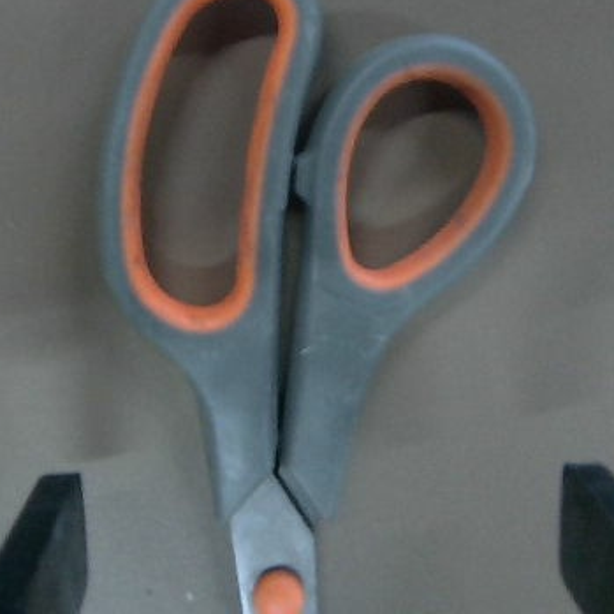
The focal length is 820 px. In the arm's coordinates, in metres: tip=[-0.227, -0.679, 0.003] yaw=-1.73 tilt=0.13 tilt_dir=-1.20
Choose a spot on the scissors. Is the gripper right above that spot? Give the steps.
Scissors: at (275, 445)
Where the gripper would land: (317, 488)
Error right in the image ≈ -0.009 m
Error up in the image ≈ 0.012 m
Image right, in the arm's axes = (cos(yaw), sin(yaw)) = (cos(-1.73), sin(-1.73)) = (-0.159, -0.987)
Image up, in the arm's axes = (-sin(yaw), cos(yaw)) = (0.987, -0.159)
Move = error right × image right + error up × image up = -0.009 × (-0.159, -0.987) + 0.012 × (0.987, -0.159) = (0.013, 0.007) m
Goal = tip + move = (-0.227, -0.679) + (0.013, 0.007) = (-0.214, -0.672) m
Length of the move = √(0.013² + 0.007²) = 0.015 m
Lined up (within 0.02 m)? 0.015 < 0.02, so yes
